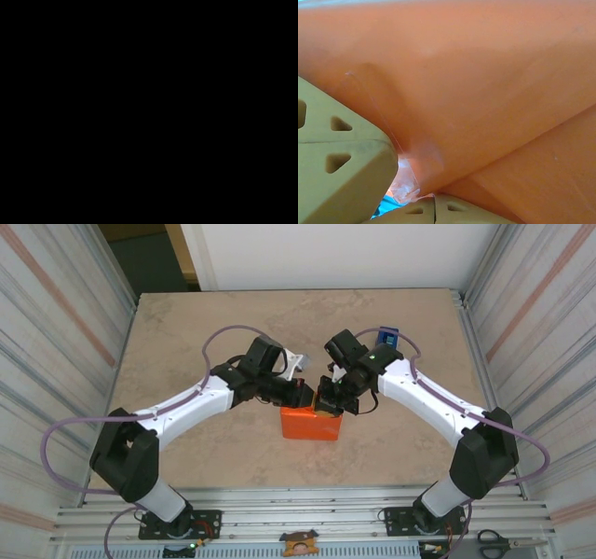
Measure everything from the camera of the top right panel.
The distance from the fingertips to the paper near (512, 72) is 6.0 cm.
